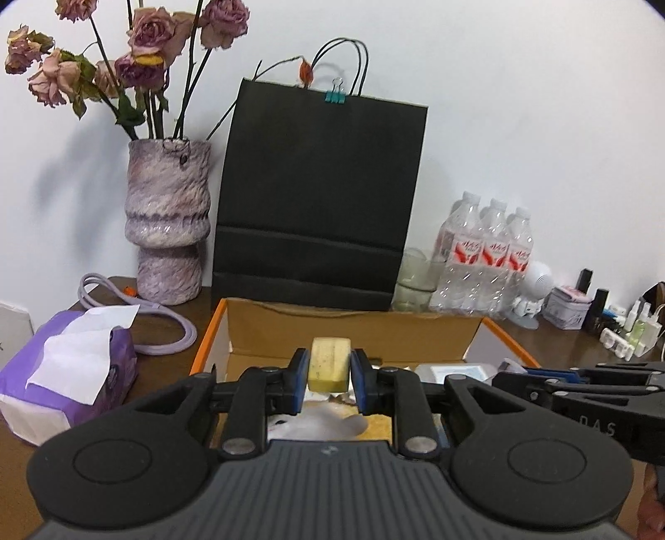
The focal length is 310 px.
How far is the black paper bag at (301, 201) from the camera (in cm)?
40.7
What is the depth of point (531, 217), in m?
0.546
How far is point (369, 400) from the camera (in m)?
0.098
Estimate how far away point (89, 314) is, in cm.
22.9
